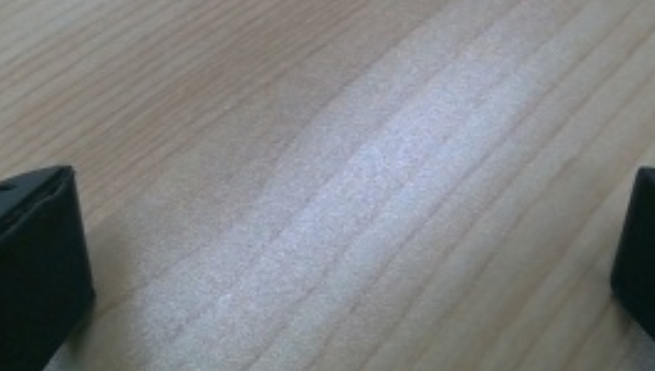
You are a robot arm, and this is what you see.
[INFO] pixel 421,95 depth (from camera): 11.3 cm
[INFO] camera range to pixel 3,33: 11.7 cm
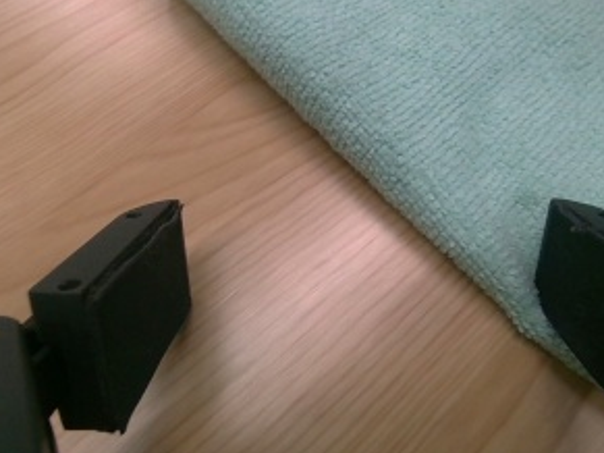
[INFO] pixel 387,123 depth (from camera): 10.0 cm
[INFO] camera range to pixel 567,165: 10.0 cm
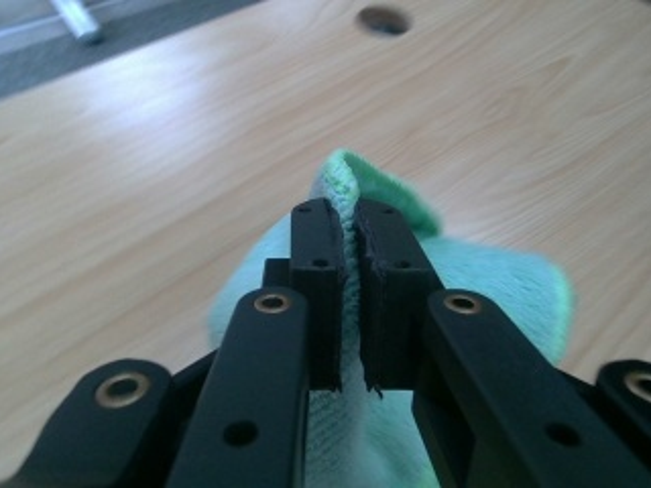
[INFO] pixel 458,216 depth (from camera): 28.2 cm
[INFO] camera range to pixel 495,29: 40.0 cm
